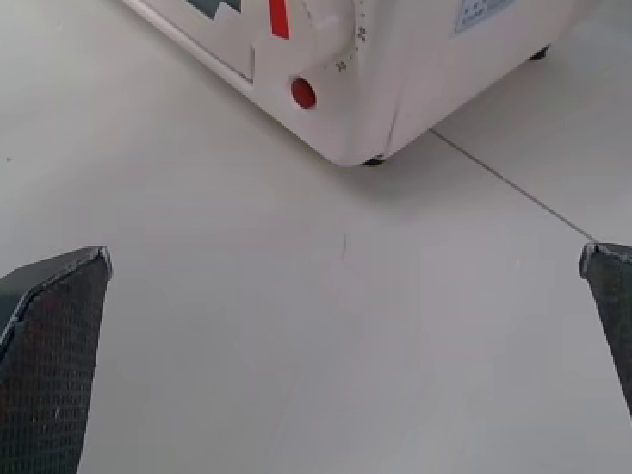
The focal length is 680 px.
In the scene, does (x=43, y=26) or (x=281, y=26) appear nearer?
(x=281, y=26)

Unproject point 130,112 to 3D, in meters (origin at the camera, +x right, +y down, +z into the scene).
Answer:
(-0.090, -0.060, 0.321)

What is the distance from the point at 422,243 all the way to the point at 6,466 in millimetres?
237

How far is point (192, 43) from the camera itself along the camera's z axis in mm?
304

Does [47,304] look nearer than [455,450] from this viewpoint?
Yes

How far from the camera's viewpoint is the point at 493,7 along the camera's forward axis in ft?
0.873

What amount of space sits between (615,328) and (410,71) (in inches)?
6.81

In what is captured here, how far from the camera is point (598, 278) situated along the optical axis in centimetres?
10.2

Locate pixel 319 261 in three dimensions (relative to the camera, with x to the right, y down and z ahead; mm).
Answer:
(1, 10, 277)

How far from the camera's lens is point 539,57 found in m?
0.373

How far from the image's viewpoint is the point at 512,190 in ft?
1.029

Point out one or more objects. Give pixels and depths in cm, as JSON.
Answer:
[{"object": "small red light", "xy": [302, 93], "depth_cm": 26.2}]

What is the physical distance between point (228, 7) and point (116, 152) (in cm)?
8.4

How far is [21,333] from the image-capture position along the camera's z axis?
69 millimetres

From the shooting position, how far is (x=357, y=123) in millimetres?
255

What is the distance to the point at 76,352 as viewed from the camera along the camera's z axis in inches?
3.30

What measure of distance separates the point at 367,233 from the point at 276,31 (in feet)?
0.307

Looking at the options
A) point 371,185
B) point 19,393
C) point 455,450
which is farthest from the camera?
point 371,185
